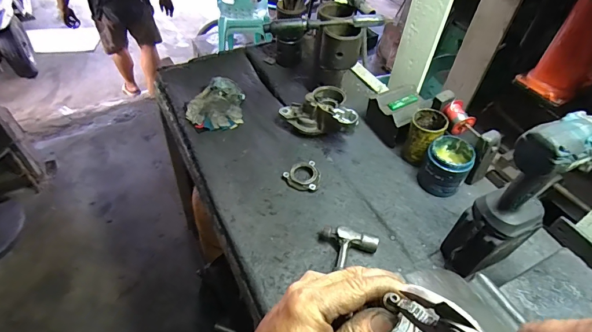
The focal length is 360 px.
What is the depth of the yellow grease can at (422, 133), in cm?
80.9
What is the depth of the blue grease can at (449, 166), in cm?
76.6
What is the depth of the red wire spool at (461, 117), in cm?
77.7
